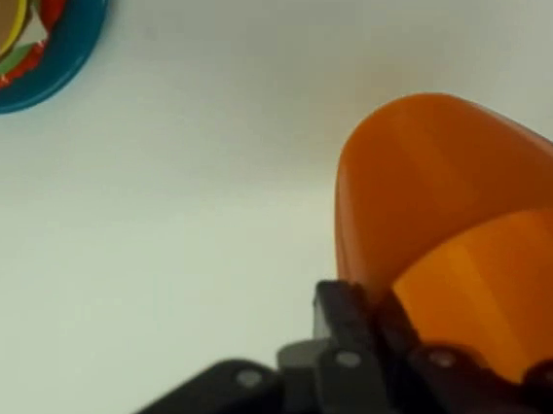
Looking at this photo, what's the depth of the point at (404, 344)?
13.9 cm
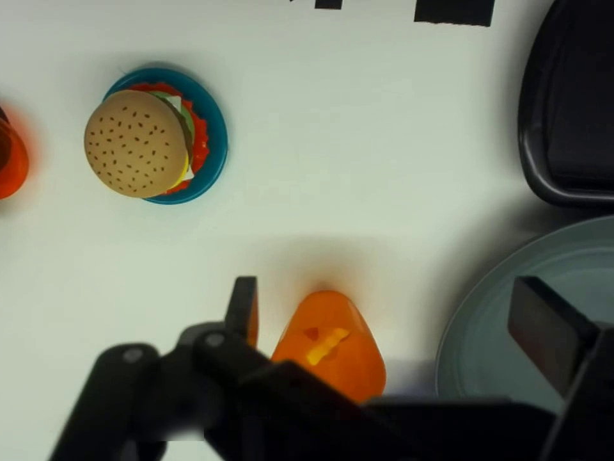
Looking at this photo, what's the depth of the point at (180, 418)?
11.4 cm
